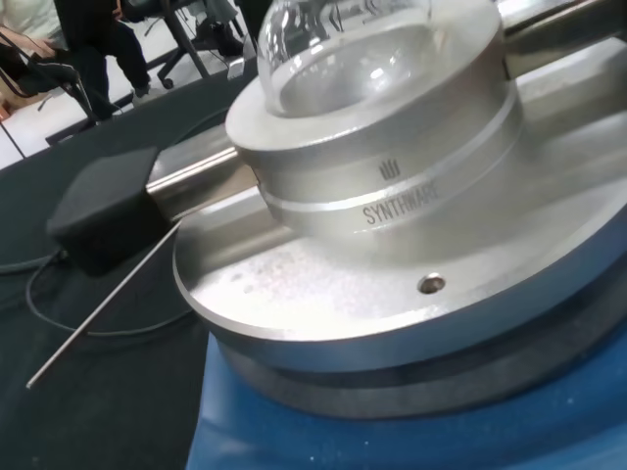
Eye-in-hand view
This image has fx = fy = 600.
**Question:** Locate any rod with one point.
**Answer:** (103, 305)

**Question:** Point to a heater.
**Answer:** (392, 295)

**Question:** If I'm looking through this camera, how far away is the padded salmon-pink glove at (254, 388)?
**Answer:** not found

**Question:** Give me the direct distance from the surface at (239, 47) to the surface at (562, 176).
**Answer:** 138.1 inches

